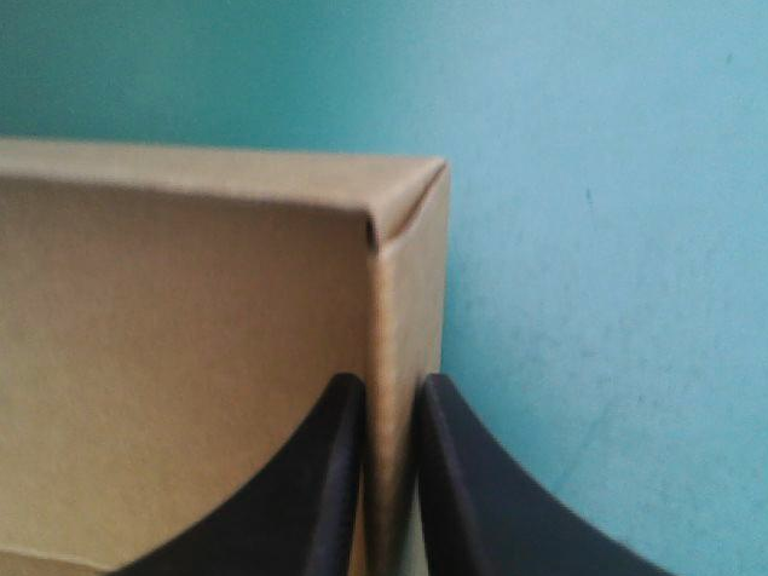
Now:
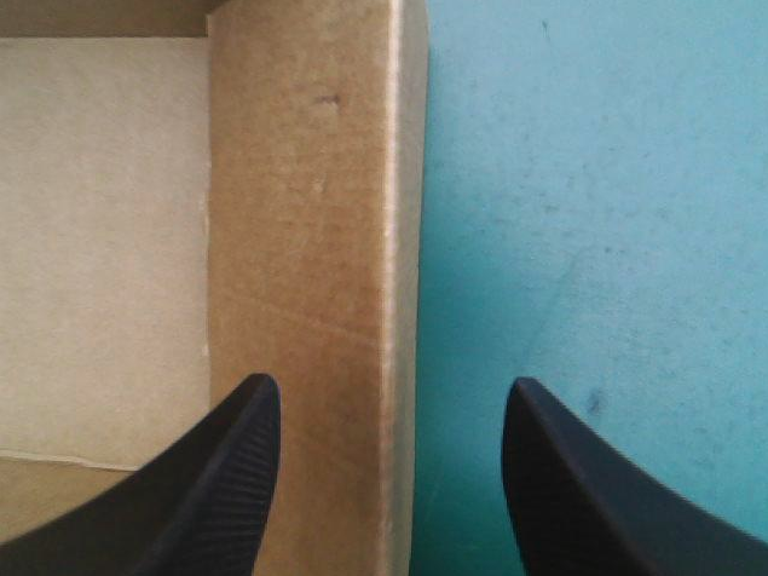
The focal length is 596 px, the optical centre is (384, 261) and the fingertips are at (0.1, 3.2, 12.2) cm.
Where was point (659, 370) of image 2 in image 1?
[689, 526]
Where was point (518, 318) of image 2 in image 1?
[550, 455]
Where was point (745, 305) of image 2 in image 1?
out of view
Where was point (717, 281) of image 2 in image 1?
[749, 443]
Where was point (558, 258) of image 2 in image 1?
[592, 401]
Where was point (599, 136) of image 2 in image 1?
[635, 294]
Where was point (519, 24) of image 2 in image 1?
[565, 191]
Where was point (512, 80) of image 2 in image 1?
[555, 237]
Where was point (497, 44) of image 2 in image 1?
[544, 205]
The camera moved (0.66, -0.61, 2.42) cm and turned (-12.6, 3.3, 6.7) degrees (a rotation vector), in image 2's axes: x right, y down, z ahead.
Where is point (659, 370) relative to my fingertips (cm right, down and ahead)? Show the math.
Match in image 1: (689, 526)
Lens distortion: small
With the camera's turn undone = (689, 526) rotated by (12.6, -3.3, -6.7) degrees = (649, 345)
Disparity in y = 345 - 370 = -25 px
Pixels from centre = 345 - 261 = 84 px
Depth = (focal length · move down - pixels from centre · move ahead) / disparity = (596 · (-0.61) - 84 · 2.42) / (-25) = (-363.56 - 203.28) / (-25) = -566.84 / (-25) = 22.7 cm
Right of the camera = (x - centre x) · depth / focal length = (659 - 384) · 22.7 / 596 = 10.5 cm
Down from the camera = (y - centre y) · depth / focal length = (370 - 261) · 22.7 / 596 = 4.2 cm
Offset = (right, down, depth) - fingertips = (10.5, 4.2, 22.7) - (0.1, 3.2, 12.2) = (10.4, 1.0, 10.5) cm
Would closing now pinch that exact spot? no
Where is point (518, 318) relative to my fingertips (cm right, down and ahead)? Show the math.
Match in image 1: (550, 455)
Lens distortion: small, but there's too little parallax to triangulate reliably
Estimated depth ≈ 22.8 cm
Right of the camera = (x - centre x) · depth / focal length = (518 - 384) · 22.8 / 596 = 5.1 cm
Down from the camera = (y - centre y) · depth / focal length = (318 - 261) · 22.8 / 596 = 2.2 cm
Offset = (right, down, depth) - fingertips = (5.1, 2.2, 22.8) - (0.1, 3.2, 12.2) = (5.0, -1.0, 10.6) cm
Would closing now pinch that exact spot? no
